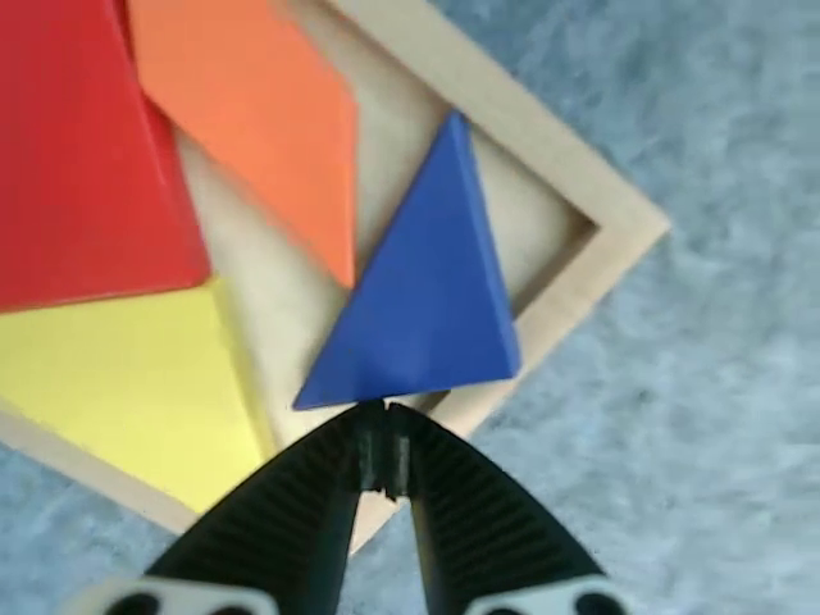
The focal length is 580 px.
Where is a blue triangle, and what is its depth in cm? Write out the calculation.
Position in the image: (426, 323)
Endpoints: (373, 258), (515, 335)
Size in pixels = √((515 − 373)² + (335 − 258)²) = 162 px
Actual size ≈ 3.1 cm
Depth = focal length × actual size / size in pixels = 580 × 3.1 / 162 = 11.1 cm
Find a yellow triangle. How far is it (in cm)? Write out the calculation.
Position in the image: (135, 378)
Endpoints: (39, 424), (246, 389)
Size in pixels = √((246 − 39)² + (424 − 389)²) = 210 px
Actual size ≈ 4.6 cm
Depth = focal length × actual size / size in pixels = 580 × 4.6 / 210 = 12.7 cm
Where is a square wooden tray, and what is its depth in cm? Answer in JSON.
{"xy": [573, 224], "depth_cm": 11.0}
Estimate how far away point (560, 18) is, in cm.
9.8
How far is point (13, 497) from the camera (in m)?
0.141
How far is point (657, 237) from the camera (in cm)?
10.7
